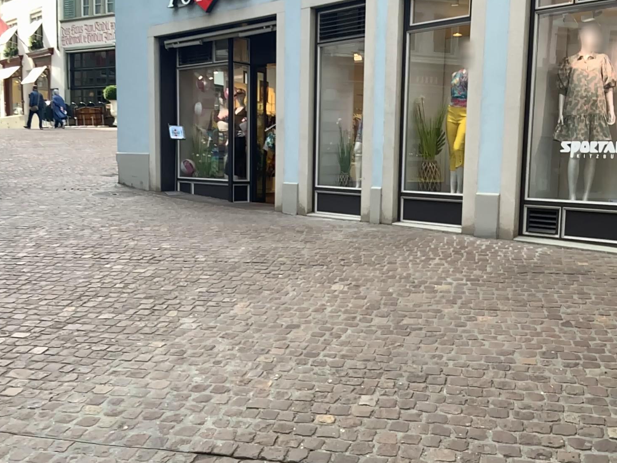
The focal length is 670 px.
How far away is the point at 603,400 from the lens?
3.09 metres

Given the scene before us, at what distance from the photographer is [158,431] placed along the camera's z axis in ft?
9.97

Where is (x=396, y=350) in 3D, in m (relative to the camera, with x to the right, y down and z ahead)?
(0.50, 0.68, 3.82)

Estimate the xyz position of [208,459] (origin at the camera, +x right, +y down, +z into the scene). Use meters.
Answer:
(-0.41, 0.94, 2.78)

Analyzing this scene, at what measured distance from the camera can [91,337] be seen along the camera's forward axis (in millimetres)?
4239

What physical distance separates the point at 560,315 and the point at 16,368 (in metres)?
3.27

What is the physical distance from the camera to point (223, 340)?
4083 millimetres

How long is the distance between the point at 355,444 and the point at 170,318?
2045mm

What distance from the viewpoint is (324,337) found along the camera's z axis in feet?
13.3

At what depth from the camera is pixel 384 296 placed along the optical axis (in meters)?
4.80

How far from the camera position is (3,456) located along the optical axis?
292 centimetres

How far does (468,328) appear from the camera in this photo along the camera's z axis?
410 cm

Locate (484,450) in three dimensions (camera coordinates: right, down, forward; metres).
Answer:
(0.72, 0.90, 2.74)

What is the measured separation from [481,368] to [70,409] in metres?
2.08

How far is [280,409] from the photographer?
10.4ft
